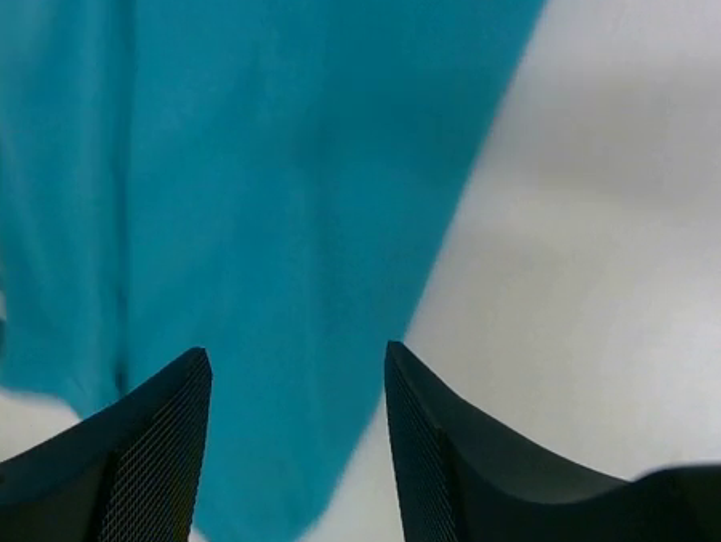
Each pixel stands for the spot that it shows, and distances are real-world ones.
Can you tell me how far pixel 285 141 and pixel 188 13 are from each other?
2.56 inches

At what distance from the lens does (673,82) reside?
0.195m

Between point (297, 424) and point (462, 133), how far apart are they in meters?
0.157

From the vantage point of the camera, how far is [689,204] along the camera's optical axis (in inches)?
7.94

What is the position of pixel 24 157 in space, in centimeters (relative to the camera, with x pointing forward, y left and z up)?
(32.0, 17.7, 6.0)

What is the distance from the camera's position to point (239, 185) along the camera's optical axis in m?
0.261

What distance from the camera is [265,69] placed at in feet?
0.784

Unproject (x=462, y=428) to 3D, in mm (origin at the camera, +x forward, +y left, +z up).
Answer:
(94, -15, -23)

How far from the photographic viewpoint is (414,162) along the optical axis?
228 millimetres

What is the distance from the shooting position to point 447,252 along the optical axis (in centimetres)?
24.3

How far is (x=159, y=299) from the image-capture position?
306 mm

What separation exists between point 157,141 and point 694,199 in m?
0.208

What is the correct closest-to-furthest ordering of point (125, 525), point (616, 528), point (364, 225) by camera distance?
point (616, 528)
point (125, 525)
point (364, 225)

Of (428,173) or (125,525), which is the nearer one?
(125,525)

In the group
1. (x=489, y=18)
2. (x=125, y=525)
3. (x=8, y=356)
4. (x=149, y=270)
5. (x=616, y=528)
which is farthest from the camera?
(x=8, y=356)

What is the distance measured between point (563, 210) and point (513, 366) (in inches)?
2.48

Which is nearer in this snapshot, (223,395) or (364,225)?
(364,225)

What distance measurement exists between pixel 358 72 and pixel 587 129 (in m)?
0.080

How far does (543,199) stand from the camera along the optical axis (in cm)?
22.1

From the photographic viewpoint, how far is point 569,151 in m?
0.213

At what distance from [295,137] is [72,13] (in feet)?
0.415

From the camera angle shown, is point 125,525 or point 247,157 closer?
point 125,525

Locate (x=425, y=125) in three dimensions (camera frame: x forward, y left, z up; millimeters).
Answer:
(222, -22, 51)
